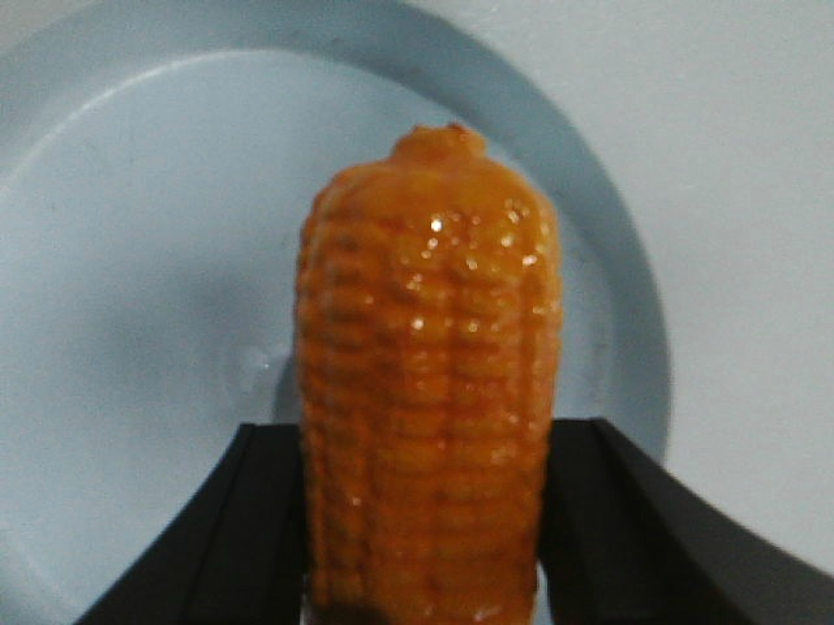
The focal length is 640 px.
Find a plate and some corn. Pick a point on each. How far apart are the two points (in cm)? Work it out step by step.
Plate: pixel (175, 133), depth ≈ 16.0 cm
Corn: pixel (430, 287), depth ≈ 8.5 cm
Offset in the image plane ≈ 7.3 cm
Depth offset = 16.0 − 8.5 = 7.5 cm
Straight-line distance = √(offset in the image plane² + depth offset²) = √(7.3² + 7.5²) = 10.5 cm
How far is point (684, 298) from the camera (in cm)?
17.2
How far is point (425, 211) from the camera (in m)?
0.086
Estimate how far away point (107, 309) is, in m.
0.159
